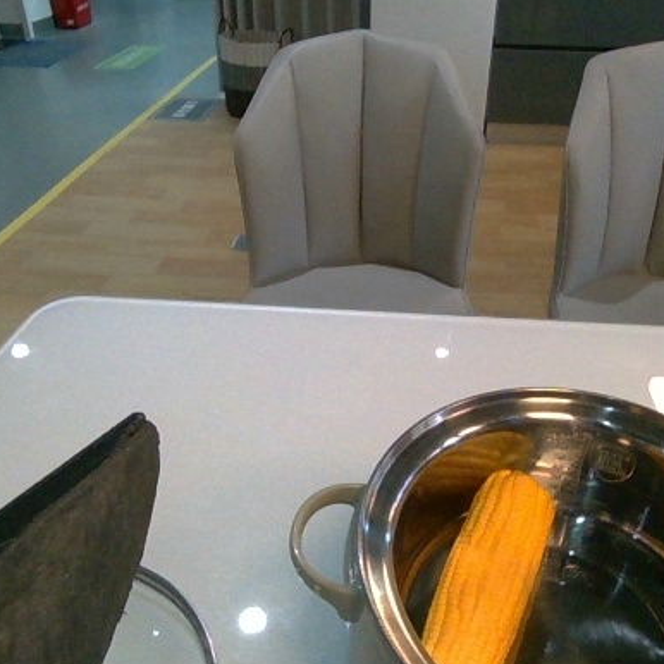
(1) Quick one: lateral offset from the jaws to the pot at (x=642, y=614)? Round it.
Solution: 15 cm to the right, more or less.
(2) How should I move — left/right, up/down — so the gripper aims at the corn at (x=482, y=602)? Round it.
Solution: Shift it 5 cm to the right and 25 cm down.
(3) Where is the pot at (x=642, y=614) vertically relative to where my hand is pointing, in the wrist camera image? Round it.
Solution: Approximately 30 cm down.
